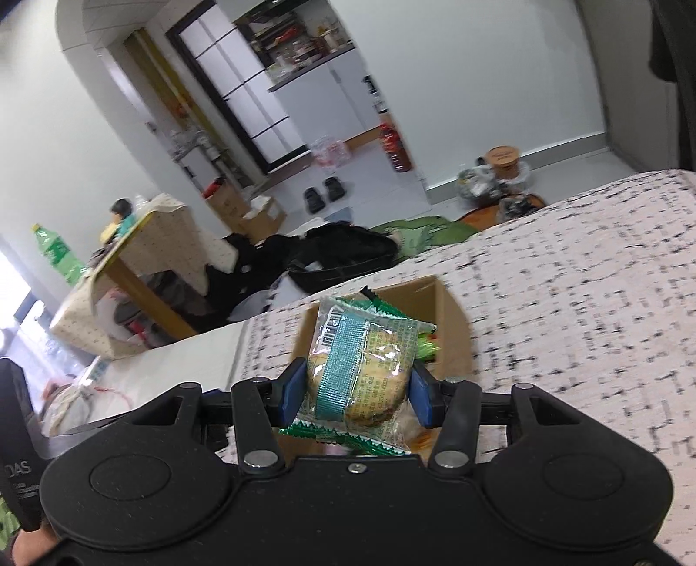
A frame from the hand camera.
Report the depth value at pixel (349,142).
I'd estimate 235 centimeters.
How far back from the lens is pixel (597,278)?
Approximately 28 centimeters.
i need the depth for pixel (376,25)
Estimated at 90 centimeters.
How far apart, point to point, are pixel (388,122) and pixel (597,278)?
Straight line: 151 centimeters.
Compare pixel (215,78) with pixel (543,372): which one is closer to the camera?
Pixel (543,372), I think.
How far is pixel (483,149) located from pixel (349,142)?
Roughly 139 centimeters in a straight line.
